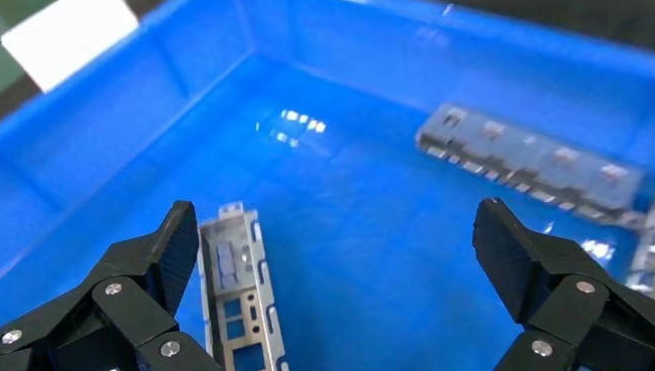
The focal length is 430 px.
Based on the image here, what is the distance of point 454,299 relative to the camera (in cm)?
21.1

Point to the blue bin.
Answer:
[83,116]

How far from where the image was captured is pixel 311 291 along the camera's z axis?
0.222 metres

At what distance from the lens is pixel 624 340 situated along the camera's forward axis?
103mm

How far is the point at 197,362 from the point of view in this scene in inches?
3.27

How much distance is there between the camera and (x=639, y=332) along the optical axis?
104mm

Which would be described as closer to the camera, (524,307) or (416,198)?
(524,307)

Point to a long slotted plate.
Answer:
(526, 160)

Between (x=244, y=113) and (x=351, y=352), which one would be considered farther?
(x=244, y=113)

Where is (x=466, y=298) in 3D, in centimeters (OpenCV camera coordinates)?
(6.6, 5.4, 21.1)

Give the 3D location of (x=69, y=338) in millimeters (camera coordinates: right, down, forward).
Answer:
(-59, 35, 96)

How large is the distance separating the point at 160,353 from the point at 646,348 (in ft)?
0.342

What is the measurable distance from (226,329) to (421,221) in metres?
0.116

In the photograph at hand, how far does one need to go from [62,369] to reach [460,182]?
0.209 meters

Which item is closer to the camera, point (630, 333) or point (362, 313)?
point (630, 333)

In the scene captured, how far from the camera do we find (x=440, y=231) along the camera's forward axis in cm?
23.2

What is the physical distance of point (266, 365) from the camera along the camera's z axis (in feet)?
0.638

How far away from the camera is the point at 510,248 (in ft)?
0.444
